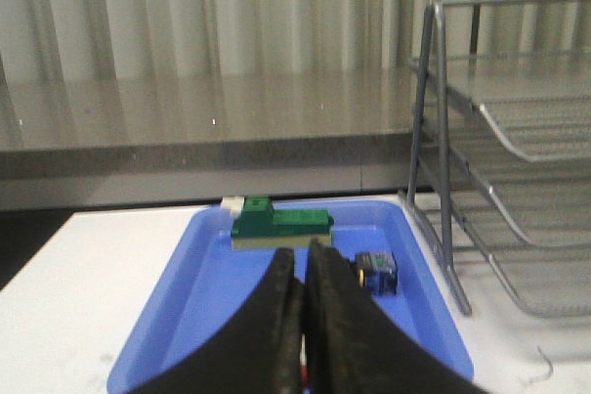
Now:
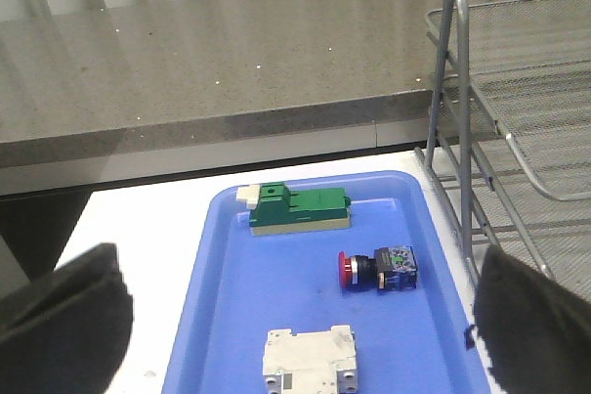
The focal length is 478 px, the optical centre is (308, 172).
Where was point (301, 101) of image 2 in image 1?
[291, 135]
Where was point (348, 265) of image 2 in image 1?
hidden
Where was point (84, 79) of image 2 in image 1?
[86, 118]
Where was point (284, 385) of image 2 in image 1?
hidden
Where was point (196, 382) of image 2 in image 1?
[157, 361]
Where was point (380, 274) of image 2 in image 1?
[360, 271]
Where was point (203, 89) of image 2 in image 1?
[199, 126]
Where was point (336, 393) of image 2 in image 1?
hidden
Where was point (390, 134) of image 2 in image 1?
[374, 177]
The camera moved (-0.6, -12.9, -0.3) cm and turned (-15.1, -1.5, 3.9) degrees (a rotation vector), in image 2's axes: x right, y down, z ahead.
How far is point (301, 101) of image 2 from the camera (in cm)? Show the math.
In image 1: (291, 135)
Lens distortion: small
With the camera's turn undone = (291, 135) rotated by (15.1, 1.5, -3.9) degrees = (296, 4)
Disparity in y = 4 − 101 = -97 px
Pixels from centre = 4 − 172 = -168 px
Depth = (focal length × move down − pixels from centre × move ahead) ÷ disparity = (478 × (-12.9) − (-168) × (-0.3)) ÷ (-97) = (-6166.2 − 50.4) ÷ (-97) = -6216.6 ÷ (-97) = 64.1 cm
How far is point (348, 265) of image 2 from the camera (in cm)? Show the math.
In image 1: hidden, so can't triangulate
Depth by eye ≈ 47.9 cm
